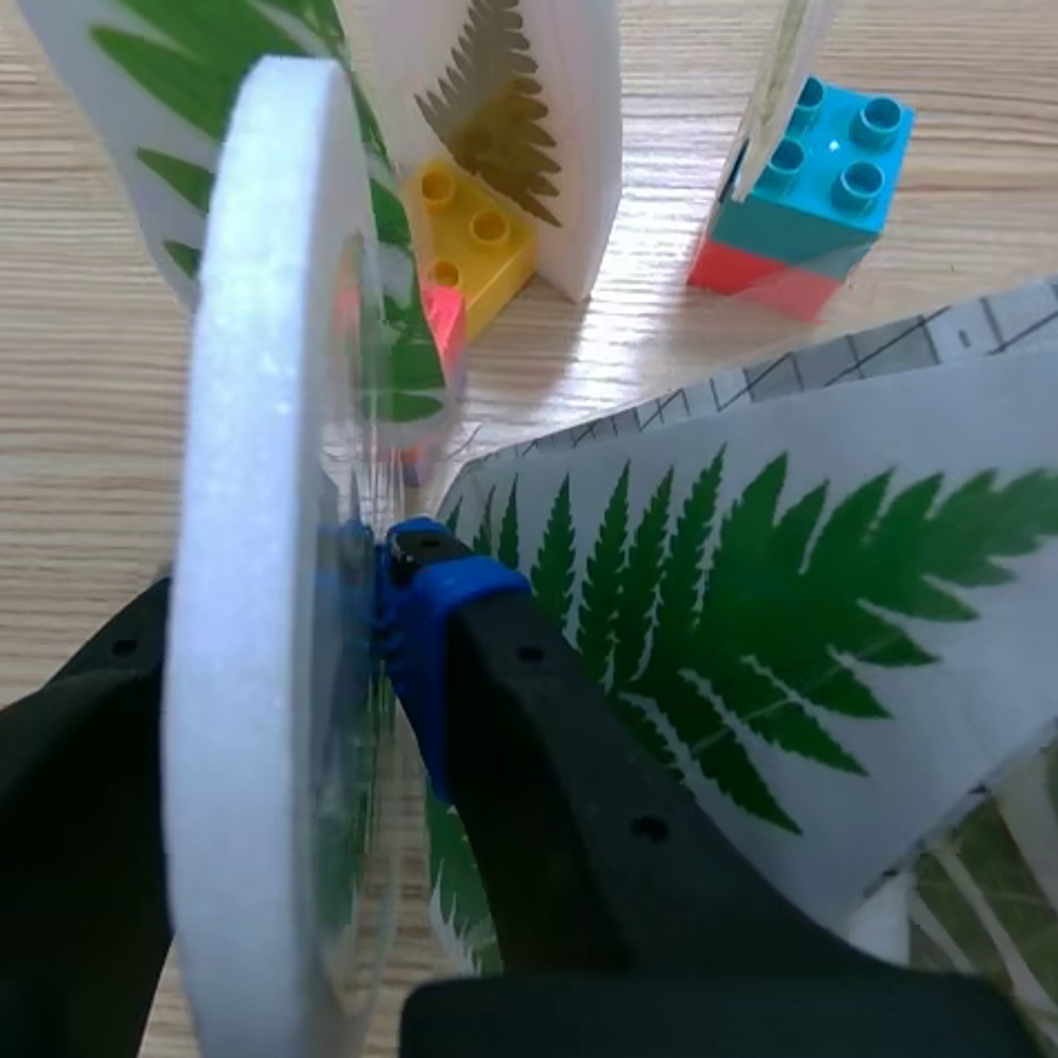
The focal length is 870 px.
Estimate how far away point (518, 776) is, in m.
0.081
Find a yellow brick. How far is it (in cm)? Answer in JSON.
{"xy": [478, 245], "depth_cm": 19.9}
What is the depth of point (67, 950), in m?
0.072
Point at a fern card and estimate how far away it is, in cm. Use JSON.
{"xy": [152, 67], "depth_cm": 10.4}
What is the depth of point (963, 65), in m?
0.231
